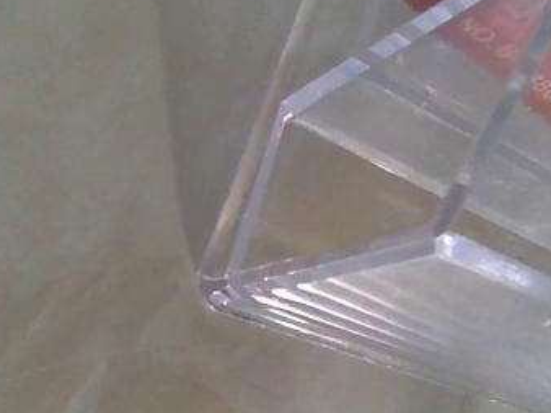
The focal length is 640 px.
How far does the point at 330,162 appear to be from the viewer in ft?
0.370

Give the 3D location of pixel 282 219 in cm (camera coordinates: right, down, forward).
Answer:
(0.1, 0.2, 11.0)

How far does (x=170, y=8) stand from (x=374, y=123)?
0.130ft

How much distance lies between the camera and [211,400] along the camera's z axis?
10.7cm

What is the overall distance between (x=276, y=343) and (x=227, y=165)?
32 millimetres

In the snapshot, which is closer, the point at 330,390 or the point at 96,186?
the point at 96,186

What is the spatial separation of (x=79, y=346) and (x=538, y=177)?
0.287 feet

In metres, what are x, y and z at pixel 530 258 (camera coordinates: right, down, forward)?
(0.052, 0.011, 0.136)

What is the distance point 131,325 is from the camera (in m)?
0.099

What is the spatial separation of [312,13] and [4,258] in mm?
62

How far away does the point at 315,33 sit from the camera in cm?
10.9

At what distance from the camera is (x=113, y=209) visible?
0.096 m

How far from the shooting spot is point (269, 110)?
0.350ft

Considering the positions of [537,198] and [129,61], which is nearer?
[129,61]

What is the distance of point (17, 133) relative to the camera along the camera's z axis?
3.50 inches

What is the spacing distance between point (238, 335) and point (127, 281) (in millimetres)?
22

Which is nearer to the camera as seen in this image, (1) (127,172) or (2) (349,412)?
(1) (127,172)

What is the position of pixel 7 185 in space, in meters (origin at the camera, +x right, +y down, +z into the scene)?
(-0.038, -0.003, 0.089)

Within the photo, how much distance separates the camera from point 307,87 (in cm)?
10.9

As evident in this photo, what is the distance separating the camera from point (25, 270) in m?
0.091
